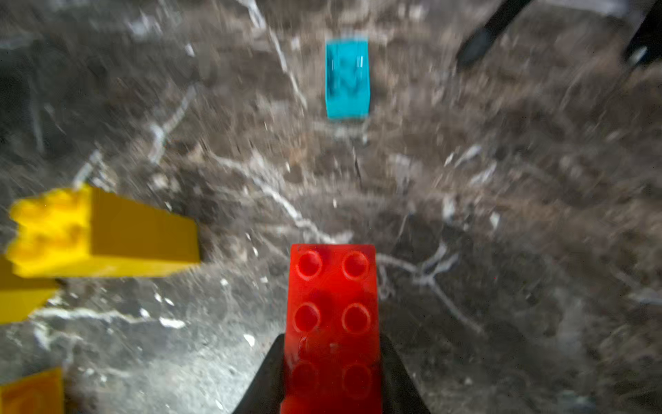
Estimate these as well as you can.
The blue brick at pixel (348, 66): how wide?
About 3.2 centimetres
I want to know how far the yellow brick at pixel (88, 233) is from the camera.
About 10.0 centimetres
